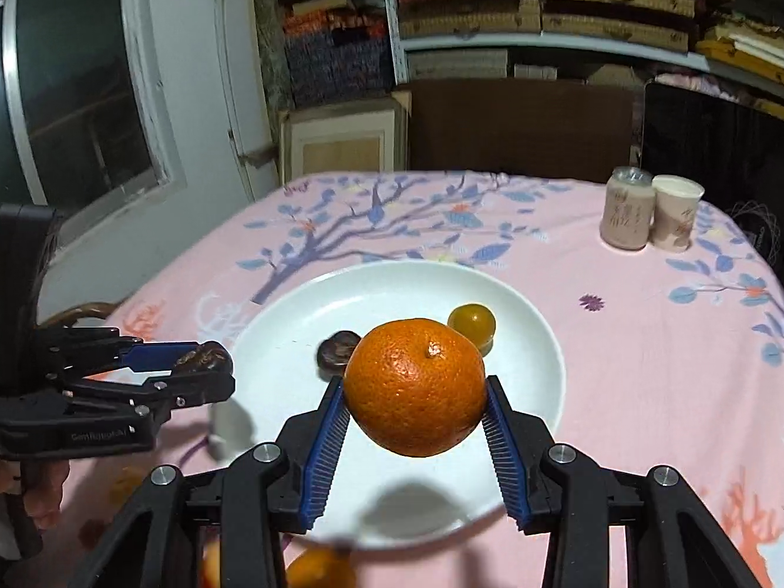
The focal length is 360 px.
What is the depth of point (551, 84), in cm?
103.6
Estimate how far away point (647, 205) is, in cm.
35.7
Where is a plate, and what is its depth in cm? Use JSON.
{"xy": [386, 499], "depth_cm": 19.2}
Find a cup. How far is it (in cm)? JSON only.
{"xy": [676, 194], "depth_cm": 33.9}
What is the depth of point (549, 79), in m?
1.06
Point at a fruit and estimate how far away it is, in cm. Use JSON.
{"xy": [474, 321], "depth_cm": 26.5}
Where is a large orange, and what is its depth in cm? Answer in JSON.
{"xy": [415, 376], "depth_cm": 10.0}
